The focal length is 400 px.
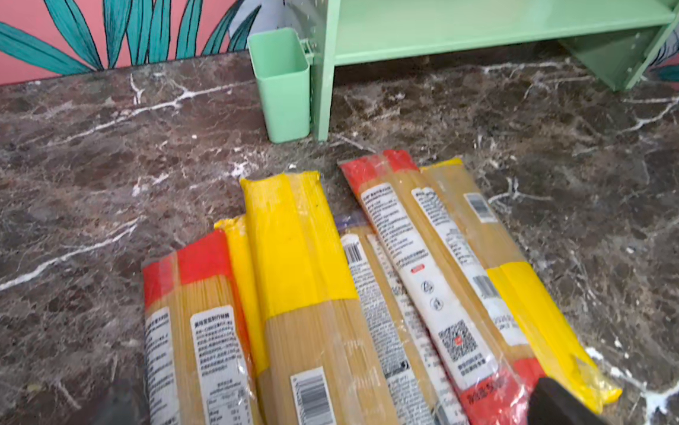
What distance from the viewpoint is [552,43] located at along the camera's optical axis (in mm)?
707

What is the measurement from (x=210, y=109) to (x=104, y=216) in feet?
0.627

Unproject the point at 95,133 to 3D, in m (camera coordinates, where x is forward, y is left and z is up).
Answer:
(0.495, 0.313, 0.095)

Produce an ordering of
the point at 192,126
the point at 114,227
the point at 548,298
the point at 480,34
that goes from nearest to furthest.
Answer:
the point at 548,298, the point at 114,227, the point at 480,34, the point at 192,126

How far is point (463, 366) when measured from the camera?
1.071 feet

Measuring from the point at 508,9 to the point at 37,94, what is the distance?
0.644 meters

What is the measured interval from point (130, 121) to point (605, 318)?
582 millimetres

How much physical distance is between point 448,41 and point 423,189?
0.166 meters

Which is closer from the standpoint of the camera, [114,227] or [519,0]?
[114,227]

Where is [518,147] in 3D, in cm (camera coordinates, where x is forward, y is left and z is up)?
(54.0, -24.0, 8.5)

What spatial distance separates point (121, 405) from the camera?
0.092 metres

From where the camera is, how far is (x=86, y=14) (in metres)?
0.538

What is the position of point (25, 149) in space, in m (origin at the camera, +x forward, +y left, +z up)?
(0.471, 0.383, 0.073)

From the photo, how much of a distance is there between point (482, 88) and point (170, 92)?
0.467 meters

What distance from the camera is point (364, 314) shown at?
0.358m

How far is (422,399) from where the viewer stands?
0.320 metres

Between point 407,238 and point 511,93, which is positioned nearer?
point 407,238

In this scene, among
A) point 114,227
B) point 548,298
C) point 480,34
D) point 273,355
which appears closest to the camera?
point 273,355

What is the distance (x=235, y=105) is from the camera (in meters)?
0.545

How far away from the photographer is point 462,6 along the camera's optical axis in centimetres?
49.8

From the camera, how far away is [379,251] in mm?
394

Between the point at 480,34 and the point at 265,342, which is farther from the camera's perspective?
the point at 480,34

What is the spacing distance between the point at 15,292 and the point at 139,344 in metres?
0.134
